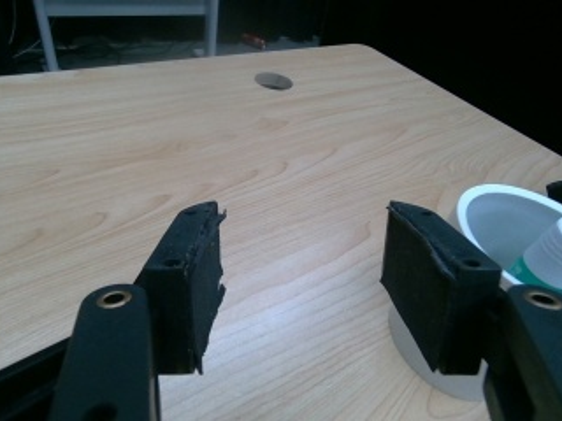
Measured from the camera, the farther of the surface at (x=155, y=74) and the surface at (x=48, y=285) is the surface at (x=155, y=74).
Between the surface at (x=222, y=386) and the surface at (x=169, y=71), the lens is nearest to the surface at (x=222, y=386).
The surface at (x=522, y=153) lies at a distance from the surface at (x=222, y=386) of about 0.448 metres.
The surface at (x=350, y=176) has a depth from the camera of 0.366 metres.
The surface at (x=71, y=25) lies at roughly 1.826 metres from the camera.
